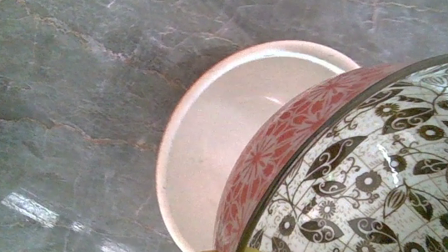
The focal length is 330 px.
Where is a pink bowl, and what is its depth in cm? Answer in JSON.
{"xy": [208, 154], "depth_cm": 19.1}
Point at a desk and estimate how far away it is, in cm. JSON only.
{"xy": [67, 70], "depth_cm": 16.8}
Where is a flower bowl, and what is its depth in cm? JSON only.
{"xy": [383, 220], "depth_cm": 14.4}
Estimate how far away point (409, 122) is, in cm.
12.7
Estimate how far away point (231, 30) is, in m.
0.184
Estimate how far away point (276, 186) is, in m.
0.072
